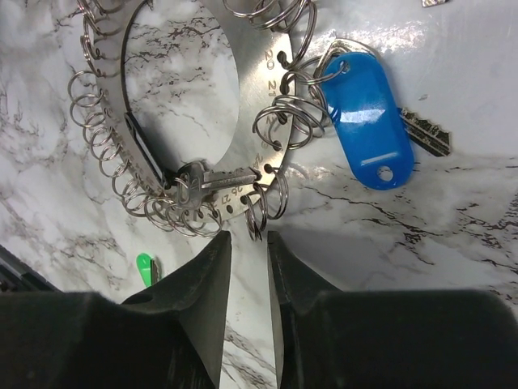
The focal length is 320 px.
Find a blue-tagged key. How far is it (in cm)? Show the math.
Position in the image: (362, 109)
Opposite edges: (342, 55), (392, 187)
Size in pixels = sqrt((392 - 342)**2 + (187 - 55)**2) = 141 px
Physical size ~ 4.8 cm
Depth = focal length * physical size / size in pixels = 320 * 4.8 / 141 = 10.9 cm
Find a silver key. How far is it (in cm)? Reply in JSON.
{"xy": [204, 182], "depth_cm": 16.2}
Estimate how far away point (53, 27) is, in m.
0.208
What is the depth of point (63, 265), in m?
0.340
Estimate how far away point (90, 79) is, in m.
0.203
